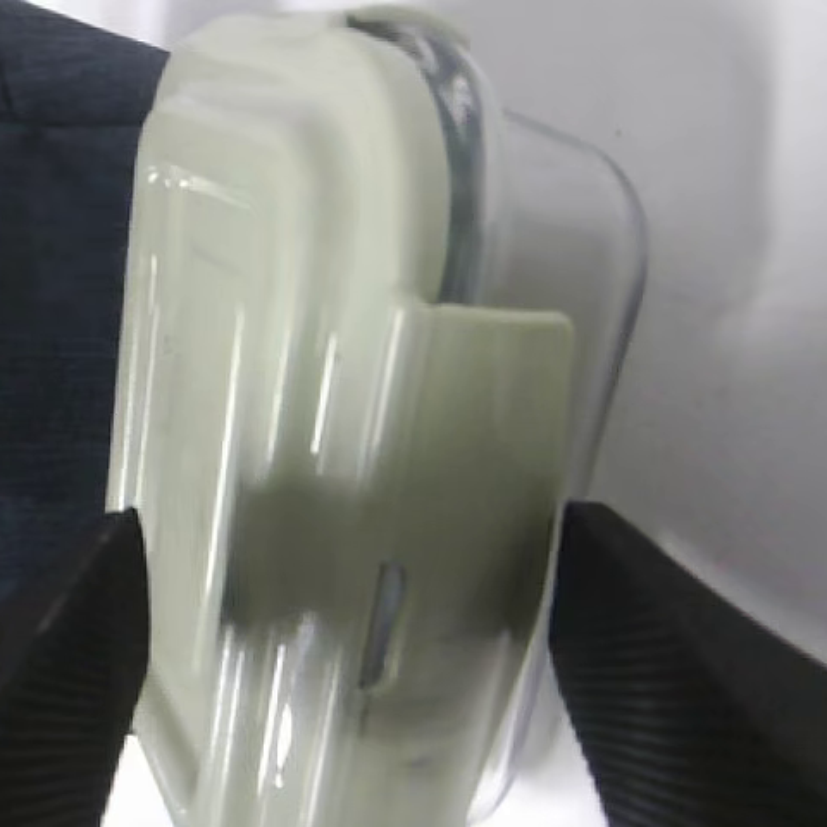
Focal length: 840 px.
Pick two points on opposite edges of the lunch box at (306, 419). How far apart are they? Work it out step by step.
Real size ≈ 9.6 cm
Edge pixels: (115, 403), (594, 443)
Apparent size = √((594 − 115)² + (443 − 403)²) = 481 px
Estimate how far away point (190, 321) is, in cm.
14.5
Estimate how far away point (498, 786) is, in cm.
16.9
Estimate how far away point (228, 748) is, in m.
0.13
